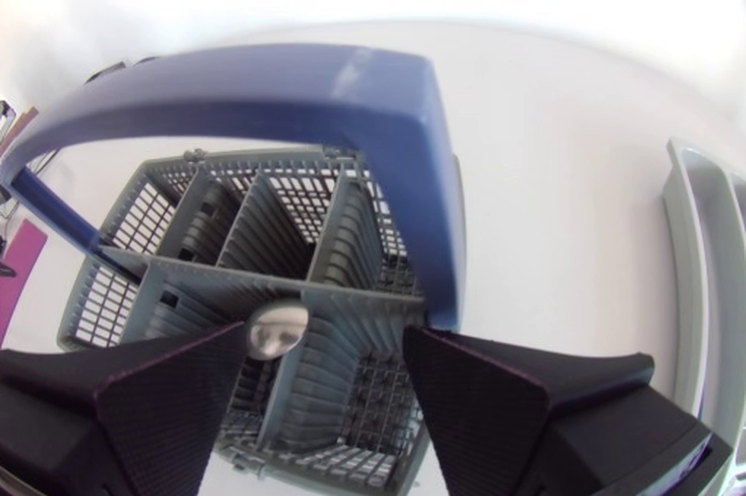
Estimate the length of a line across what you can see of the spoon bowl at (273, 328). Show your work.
True size ≈ 2.4 cm
Edge pixels: (268, 304), (285, 354)
Apparent size = √((285 - 268)² + (354 - 304)²) = 53 px
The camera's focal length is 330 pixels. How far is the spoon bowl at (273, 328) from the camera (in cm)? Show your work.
Distance from the camera = focal length · true size / apparent size = 330 · 2.4 / 53 = 14.9 cm
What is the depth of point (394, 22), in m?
0.468
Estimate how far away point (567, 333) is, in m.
0.187
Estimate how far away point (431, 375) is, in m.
0.088
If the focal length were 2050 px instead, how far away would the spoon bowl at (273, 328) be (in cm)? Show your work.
Distance from the camera = focal length · true size / apparent size = 2050 · 2.4 / 53 = 92.8 cm
